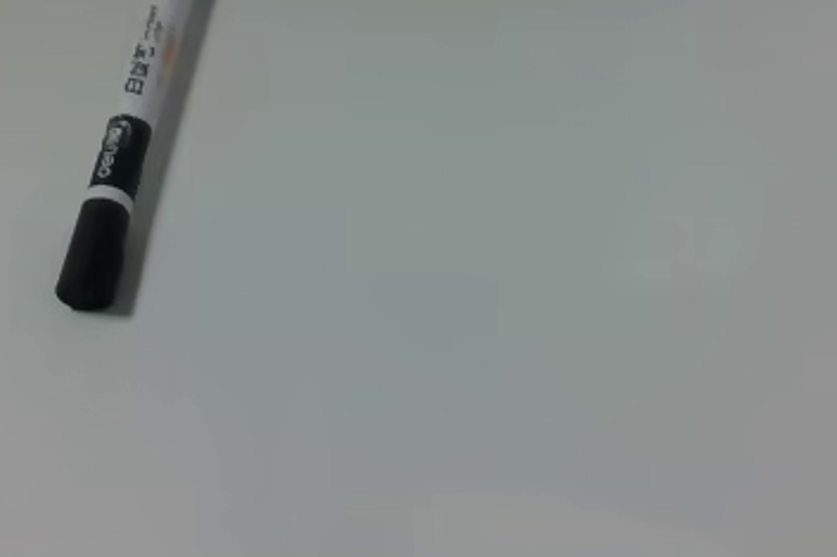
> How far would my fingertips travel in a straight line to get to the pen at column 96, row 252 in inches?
Around 12.0 inches
